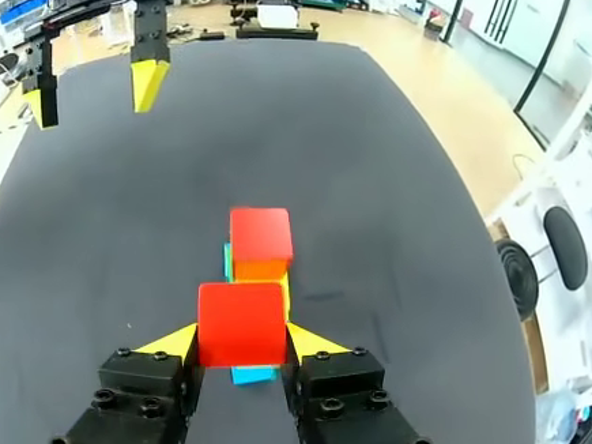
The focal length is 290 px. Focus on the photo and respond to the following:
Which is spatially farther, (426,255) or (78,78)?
(78,78)

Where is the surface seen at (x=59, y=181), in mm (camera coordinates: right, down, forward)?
(-293, -53, 268)

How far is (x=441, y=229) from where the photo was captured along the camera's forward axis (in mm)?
316

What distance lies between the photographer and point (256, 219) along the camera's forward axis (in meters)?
0.15

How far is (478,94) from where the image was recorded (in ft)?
7.87

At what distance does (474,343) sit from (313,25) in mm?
2550

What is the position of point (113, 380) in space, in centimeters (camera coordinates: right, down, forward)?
(-4.5, 4.1, 5.4)

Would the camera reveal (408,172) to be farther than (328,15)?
No

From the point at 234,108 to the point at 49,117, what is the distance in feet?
0.84

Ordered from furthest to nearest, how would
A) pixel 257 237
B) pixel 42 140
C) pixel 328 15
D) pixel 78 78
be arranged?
pixel 328 15 > pixel 78 78 > pixel 42 140 > pixel 257 237

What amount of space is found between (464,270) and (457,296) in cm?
3.6

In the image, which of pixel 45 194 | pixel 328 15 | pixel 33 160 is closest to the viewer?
pixel 45 194

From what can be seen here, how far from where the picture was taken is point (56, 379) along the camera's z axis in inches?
6.34

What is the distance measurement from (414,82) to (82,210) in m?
2.62

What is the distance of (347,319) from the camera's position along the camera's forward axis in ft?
0.80

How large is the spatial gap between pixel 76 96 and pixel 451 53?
164.61 inches

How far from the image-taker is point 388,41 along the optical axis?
105.02 inches

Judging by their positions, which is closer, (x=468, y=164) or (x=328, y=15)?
(x=468, y=164)

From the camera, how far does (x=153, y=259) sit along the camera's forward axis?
0.798 feet

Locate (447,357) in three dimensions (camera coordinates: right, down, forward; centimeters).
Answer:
(15.6, 13.2, 23.6)

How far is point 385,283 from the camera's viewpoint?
269 mm

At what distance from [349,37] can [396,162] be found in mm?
2879

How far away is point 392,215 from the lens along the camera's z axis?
314 millimetres
